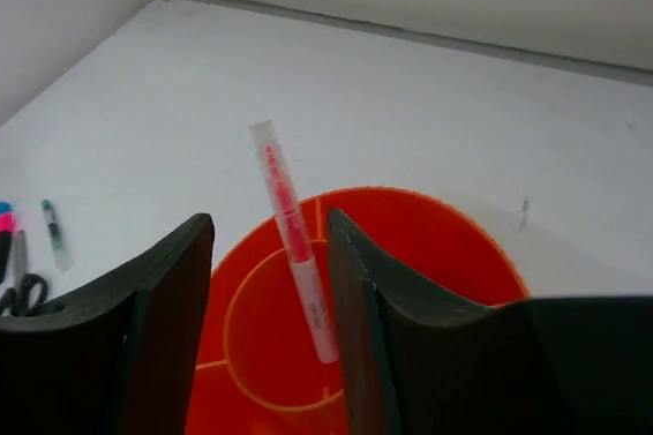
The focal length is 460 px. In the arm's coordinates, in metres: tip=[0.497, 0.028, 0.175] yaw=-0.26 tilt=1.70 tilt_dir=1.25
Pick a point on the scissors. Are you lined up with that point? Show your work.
Scissors: pixel (13, 301)
Going straight down, the gripper lands at: (306, 272)
Gap right in the picture ~ -0.355 m
Gap up in the picture ~ 0.141 m, after correcting for the viewing angle (in raw pixels, the point is below the landing spot)
Picture right, in the arm's axes = (cos(yaw), sin(yaw)) = (cos(-0.26), sin(-0.26)) = (0.966, -0.257)
Picture up, in the arm's axes = (-sin(yaw), cos(yaw)) = (0.257, 0.966)
Move = gap right * picture right + gap up * picture up = -0.355 * (0.966, -0.257) + 0.141 * (0.257, 0.966) = (-0.307, 0.227) m
Target = tip + move = (0.497, 0.028) + (-0.307, 0.227) = (0.190, 0.255) m
Distance to move = sqrt((-0.307)**2 + 0.227**2) = 0.382 m
Lined up (within 0.02 m)? 0.382 >= 0.02, so no
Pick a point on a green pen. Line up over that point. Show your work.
Green pen: pixel (65, 262)
Going straight down, the gripper lands at: (306, 272)
Gap right in the picture ~ -0.301 m
Gap up in the picture ~ 0.170 m
Picture right, in the arm's axes = (cos(yaw), sin(yaw)) = (cos(-0.26), sin(-0.26)) = (0.966, -0.257)
Picture up, in the arm's axes = (-sin(yaw), cos(yaw)) = (0.257, 0.966)
Move = gap right * picture right + gap up * picture up = -0.301 * (0.966, -0.257) + 0.170 * (0.257, 0.966) = (-0.247, 0.242) m
Target = tip + move = (0.497, 0.028) + (-0.247, 0.242) = (0.250, 0.270) m
Distance to move = sqrt((-0.247)**2 + 0.242**2) = 0.346 m
Lined up before the move (within 0.02 m)? 0.346 >= 0.02, so no
